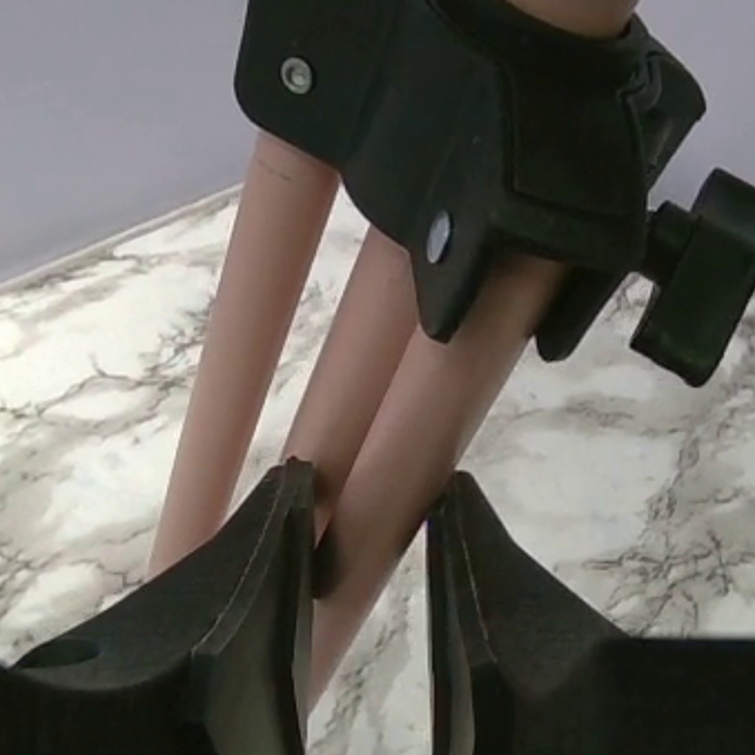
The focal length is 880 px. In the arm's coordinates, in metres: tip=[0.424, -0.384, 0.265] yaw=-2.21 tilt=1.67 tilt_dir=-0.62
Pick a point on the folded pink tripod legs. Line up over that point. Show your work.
Folded pink tripod legs: pixel (388, 415)
Going straight down, the gripper lands at: (375, 491)
Error right in the image ~ 0.000 m
Error up in the image ~ -0.005 m, ignoring height (the point only appears above the landing spot because of the viewpoint)
Image right, in the arm's axes = (cos(yaw), sin(yaw)) = (cos(-2.21), sin(-2.21)) = (-0.597, -0.803)
Image up, in the arm's axes = (-sin(yaw), cos(yaw)) = (0.803, -0.597)
Move = error right * image right + error up * image up = 0.000 * (-0.597, -0.803) + (-0.005) * (0.803, -0.597) = (-0.004, 0.003) m
New position = tip + move = (0.424, -0.384) + (-0.004, 0.003) = (0.420, -0.381) m
Distance to move = sqrt((-0.004)**2 + 0.003**2) = 0.005 m
Lined up before the move (within 0.02 m)? 0.005 < 0.02, so yes
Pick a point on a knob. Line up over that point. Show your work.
Knob: pixel (711, 281)
Going straight down, the gripper lands at: (375, 491)
Error right in the image ~ 0.049 m
Error up in the image ~ 0.016 m
Image right, in the arm's axes = (cos(yaw), sin(yaw)) = (cos(-2.21), sin(-2.21)) = (-0.597, -0.803)
Image up, in the arm's axes = (-sin(yaw), cos(yaw)) = (0.803, -0.597)
Move = error right * image right + error up * image up = 0.049 * (-0.597, -0.803) + 0.016 * (0.803, -0.597) = (-0.016, -0.049) m
New position = tip + move = (0.424, -0.384) + (-0.016, -0.049) = (0.408, -0.433) m
Distance to move = sqrt((-0.016)**2 + (-0.049)**2) = 0.052 m
Lined up before the move (within 0.02 m)? 0.052 >= 0.02, so no
